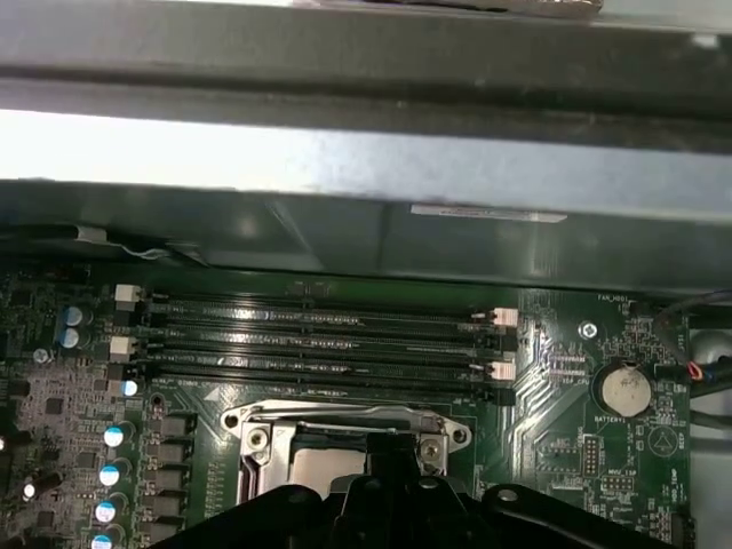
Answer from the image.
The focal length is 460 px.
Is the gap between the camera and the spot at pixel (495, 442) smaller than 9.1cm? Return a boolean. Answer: False
